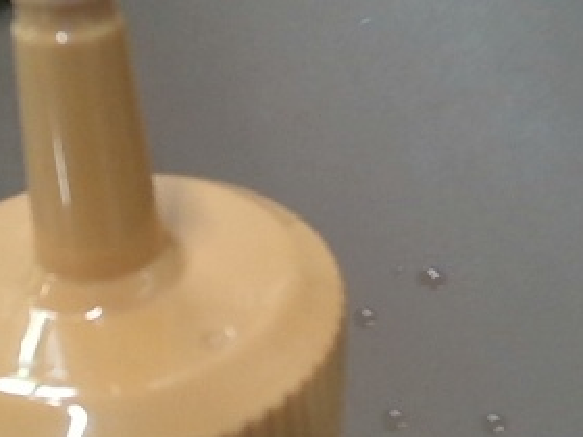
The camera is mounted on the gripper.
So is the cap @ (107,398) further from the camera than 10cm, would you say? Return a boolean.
False
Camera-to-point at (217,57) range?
41.9cm.
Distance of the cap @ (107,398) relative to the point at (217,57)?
36.6cm.
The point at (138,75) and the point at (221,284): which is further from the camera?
The point at (138,75).
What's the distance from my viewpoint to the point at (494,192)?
38.1cm.
